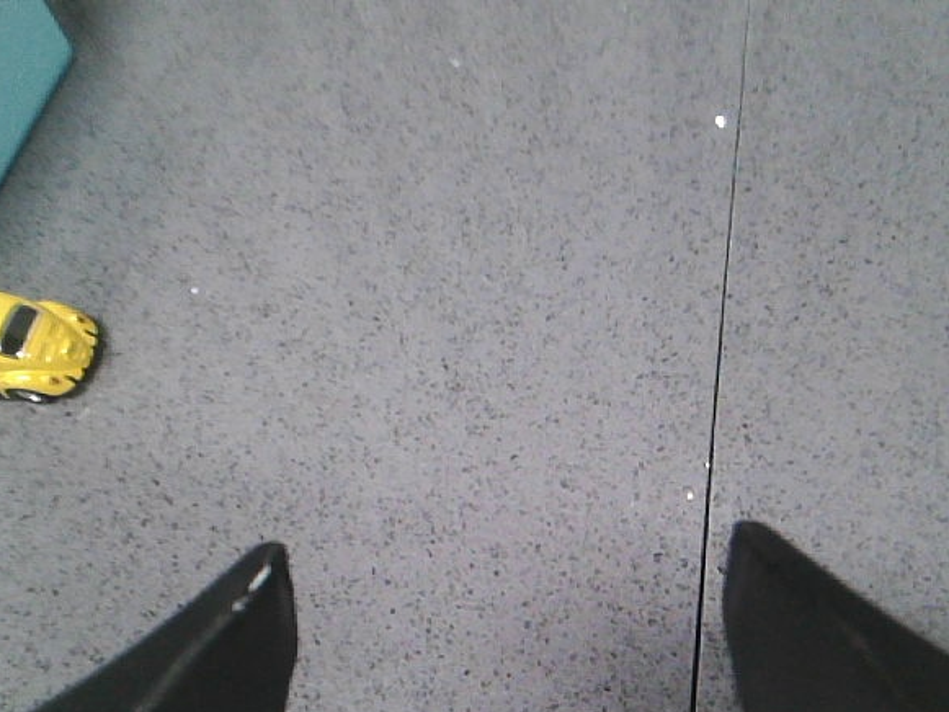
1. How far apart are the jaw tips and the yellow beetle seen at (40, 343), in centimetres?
roughly 33.2 centimetres
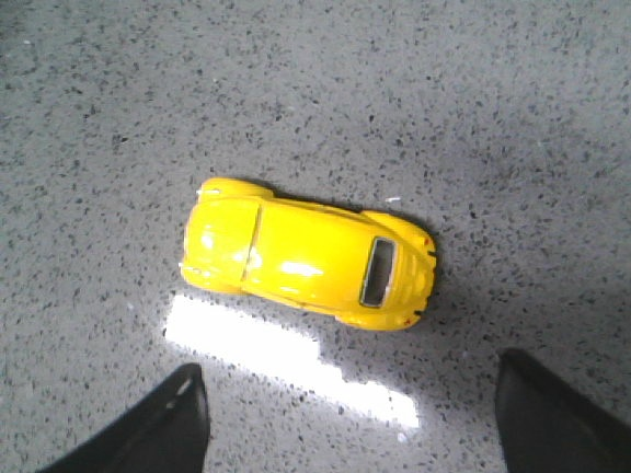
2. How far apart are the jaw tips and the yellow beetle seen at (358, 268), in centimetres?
roughly 8.6 centimetres
